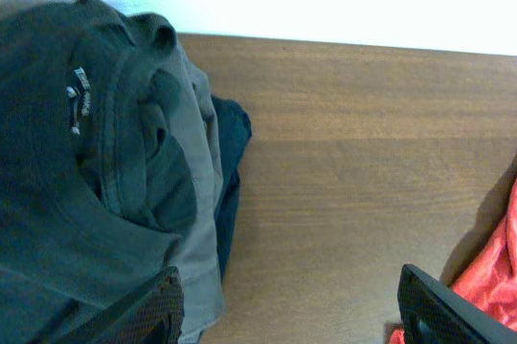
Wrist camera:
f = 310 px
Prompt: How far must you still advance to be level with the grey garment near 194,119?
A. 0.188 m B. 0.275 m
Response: A

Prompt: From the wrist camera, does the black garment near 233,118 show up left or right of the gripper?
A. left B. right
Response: A

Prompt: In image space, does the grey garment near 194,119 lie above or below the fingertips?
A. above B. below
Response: A

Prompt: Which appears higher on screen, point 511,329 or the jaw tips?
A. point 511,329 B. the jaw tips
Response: B

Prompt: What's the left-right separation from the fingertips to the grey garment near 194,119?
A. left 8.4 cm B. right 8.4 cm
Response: A

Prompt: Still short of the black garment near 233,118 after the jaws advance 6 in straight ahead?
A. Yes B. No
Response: A

